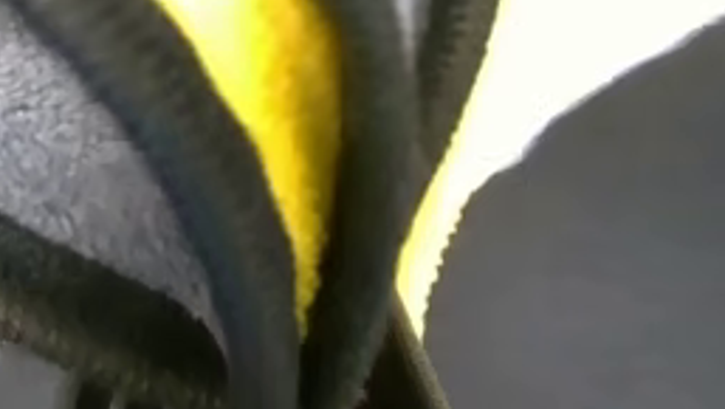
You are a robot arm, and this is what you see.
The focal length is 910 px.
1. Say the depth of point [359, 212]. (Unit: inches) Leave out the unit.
3.4
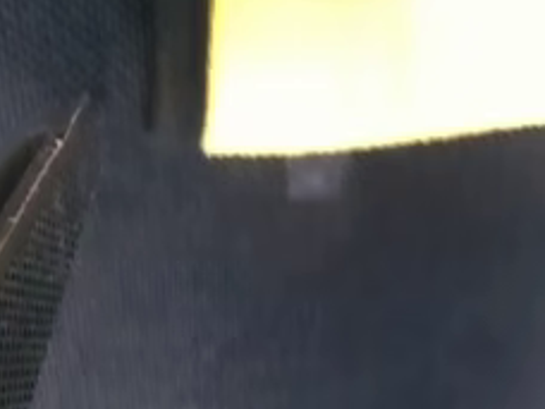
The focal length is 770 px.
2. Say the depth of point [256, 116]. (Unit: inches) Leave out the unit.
5.3
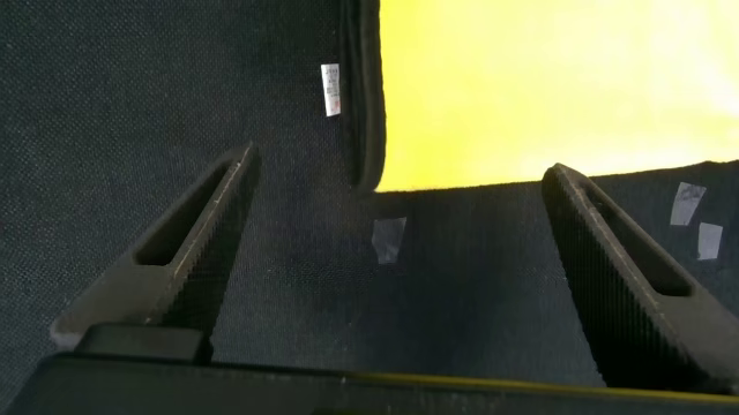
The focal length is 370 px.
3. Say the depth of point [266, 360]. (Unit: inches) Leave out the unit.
8.0
